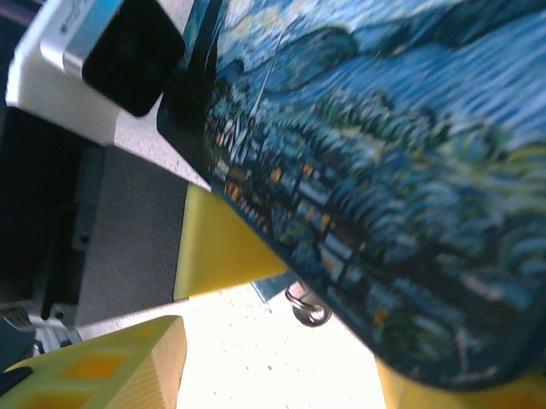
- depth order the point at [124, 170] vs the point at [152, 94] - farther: point at [152, 94]
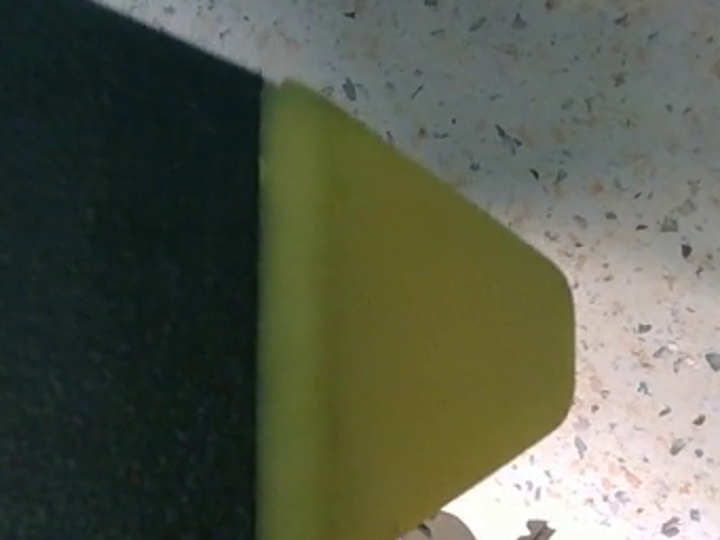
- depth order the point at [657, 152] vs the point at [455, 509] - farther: point at [455, 509]
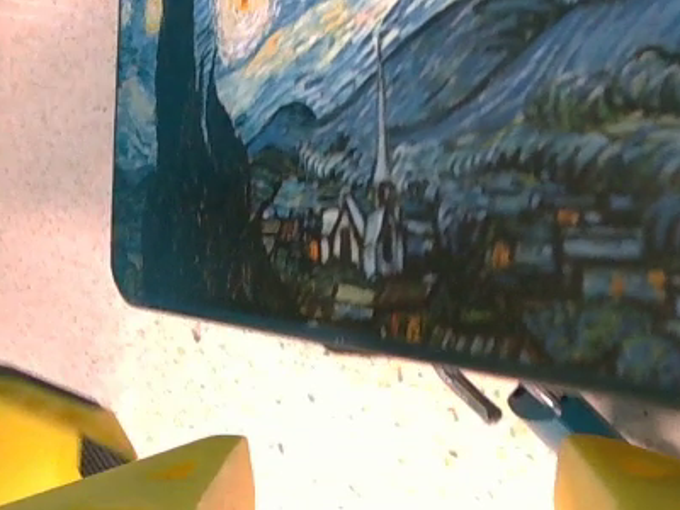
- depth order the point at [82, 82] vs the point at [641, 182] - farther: point at [82, 82]
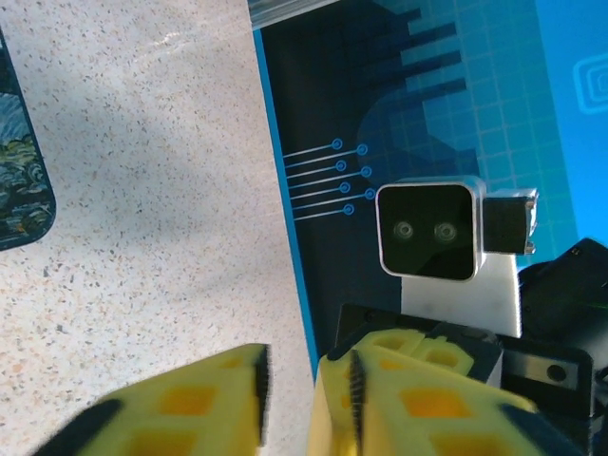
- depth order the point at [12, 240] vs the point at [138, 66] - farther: point at [138, 66]
